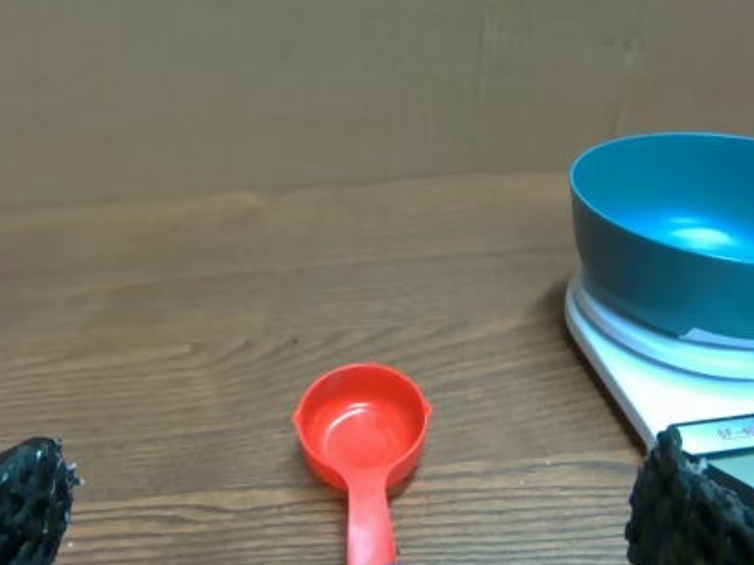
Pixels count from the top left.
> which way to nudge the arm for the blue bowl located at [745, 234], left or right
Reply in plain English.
In the photo, the blue bowl is found to the right of the gripper.
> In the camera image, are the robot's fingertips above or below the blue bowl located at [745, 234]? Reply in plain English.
In the camera image, the robot's fingertips are below the blue bowl located at [745, 234].
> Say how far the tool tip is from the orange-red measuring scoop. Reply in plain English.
Distance from the fingertips to the orange-red measuring scoop: 0.230 meters.
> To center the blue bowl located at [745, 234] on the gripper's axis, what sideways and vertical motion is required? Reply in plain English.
The sideways and vertical offset from the gripper's axis to the blue bowl located at [745, 234] is 0.250 meters right and 0.082 meters down.
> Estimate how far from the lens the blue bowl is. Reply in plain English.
The camera sees the blue bowl at a depth of 0.384 meters.
